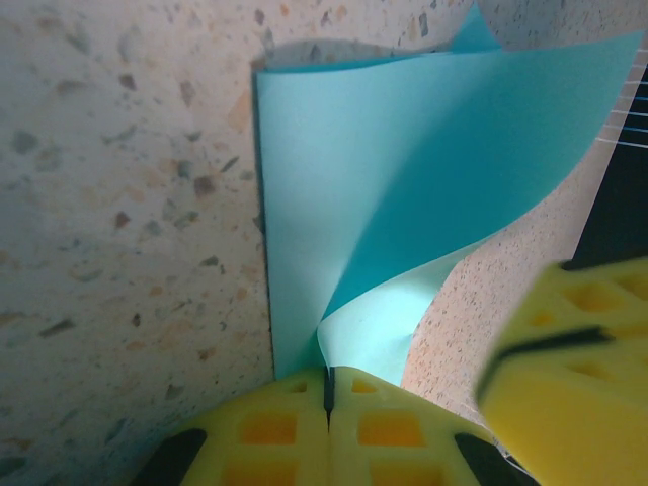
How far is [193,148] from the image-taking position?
51mm

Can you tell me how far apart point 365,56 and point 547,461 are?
0.256 ft

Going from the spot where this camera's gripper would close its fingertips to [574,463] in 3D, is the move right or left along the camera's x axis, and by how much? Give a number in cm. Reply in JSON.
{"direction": "right", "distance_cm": 4.1}

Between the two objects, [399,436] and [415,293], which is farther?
[415,293]

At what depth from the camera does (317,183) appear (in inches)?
2.72

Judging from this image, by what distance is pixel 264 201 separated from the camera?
0.06 m

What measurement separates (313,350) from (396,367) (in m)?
0.05

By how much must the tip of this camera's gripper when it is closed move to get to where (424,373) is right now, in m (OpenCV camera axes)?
(0.040, 0.020, 0.069)

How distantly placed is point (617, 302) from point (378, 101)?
6.5 cm

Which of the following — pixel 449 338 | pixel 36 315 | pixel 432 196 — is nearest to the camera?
pixel 36 315

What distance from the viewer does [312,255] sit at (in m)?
0.07

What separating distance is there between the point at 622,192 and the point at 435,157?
0.58 metres

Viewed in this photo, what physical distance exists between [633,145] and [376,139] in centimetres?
59.8

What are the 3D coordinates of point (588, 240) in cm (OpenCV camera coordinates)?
(38.0, -0.3, 56.0)

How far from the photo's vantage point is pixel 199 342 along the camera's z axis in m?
0.06

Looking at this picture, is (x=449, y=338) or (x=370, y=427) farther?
(x=449, y=338)

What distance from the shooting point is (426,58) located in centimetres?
8.0

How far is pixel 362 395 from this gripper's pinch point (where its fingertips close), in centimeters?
2.0

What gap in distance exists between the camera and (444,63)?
84 mm

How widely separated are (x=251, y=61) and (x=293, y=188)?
0.81 inches

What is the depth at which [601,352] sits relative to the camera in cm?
6.9

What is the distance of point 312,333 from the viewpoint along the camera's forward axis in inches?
3.31

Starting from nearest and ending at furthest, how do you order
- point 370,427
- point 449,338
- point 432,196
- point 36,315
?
point 36,315, point 370,427, point 432,196, point 449,338

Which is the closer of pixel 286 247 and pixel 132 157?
pixel 132 157

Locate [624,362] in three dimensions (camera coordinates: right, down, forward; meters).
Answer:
(0.051, 0.020, 0.066)

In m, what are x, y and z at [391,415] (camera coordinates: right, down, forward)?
(0.012, 0.030, 0.068)

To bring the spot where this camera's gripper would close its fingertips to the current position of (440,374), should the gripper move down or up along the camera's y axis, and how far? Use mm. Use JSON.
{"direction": "down", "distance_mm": 27}
